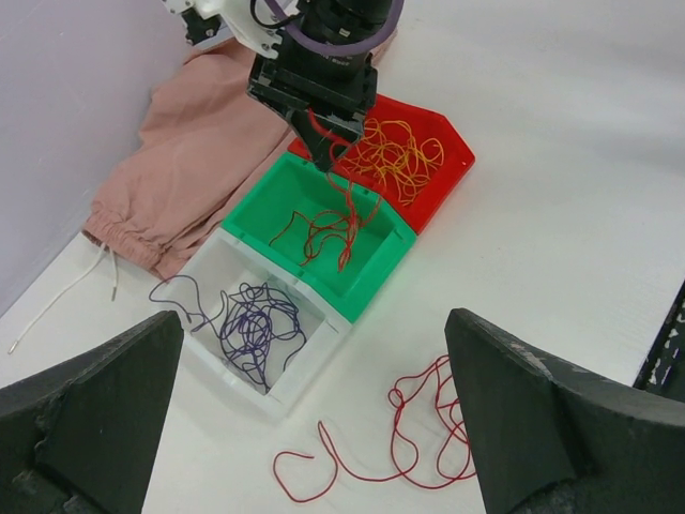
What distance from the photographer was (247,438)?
47.5 centimetres

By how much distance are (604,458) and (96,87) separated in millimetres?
742

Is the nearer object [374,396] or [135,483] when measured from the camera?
[135,483]

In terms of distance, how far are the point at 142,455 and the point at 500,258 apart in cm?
45.3

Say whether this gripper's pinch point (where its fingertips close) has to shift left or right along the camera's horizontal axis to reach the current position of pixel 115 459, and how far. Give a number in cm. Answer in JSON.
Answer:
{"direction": "left", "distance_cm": 3.9}

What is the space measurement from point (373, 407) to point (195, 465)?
7.75 inches

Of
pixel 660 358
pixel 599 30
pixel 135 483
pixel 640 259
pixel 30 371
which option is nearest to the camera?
pixel 135 483

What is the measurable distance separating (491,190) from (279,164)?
0.249m

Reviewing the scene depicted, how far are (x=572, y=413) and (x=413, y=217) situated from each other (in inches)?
17.23

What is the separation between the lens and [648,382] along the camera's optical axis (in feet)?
1.376

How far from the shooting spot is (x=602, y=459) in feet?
0.229

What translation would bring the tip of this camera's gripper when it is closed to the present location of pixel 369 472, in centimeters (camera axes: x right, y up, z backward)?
(3.5, -18.4, -28.6)

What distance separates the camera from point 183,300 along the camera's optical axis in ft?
1.659

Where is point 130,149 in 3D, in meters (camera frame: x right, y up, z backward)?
(-0.339, 0.172, -0.718)

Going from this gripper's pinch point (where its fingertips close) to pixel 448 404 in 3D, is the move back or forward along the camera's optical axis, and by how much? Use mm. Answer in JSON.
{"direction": "forward", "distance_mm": 298}

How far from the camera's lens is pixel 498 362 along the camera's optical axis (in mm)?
107

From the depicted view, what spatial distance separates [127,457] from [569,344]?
438 mm

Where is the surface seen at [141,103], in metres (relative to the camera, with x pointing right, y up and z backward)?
(-0.314, 0.240, -0.704)

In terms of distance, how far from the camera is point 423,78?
0.656 metres

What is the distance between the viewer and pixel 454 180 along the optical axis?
0.531 m

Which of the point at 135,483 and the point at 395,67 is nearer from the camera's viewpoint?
the point at 135,483

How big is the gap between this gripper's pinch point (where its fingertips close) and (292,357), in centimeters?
36.7

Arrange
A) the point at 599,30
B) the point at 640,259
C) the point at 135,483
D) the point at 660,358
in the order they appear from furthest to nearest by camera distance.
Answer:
the point at 599,30 > the point at 640,259 > the point at 660,358 > the point at 135,483

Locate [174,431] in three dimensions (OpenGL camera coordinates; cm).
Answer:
(-18.5, -19.2, -49.8)

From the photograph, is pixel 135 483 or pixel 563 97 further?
pixel 563 97

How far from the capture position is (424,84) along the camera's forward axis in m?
0.651

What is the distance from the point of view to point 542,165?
1.794ft
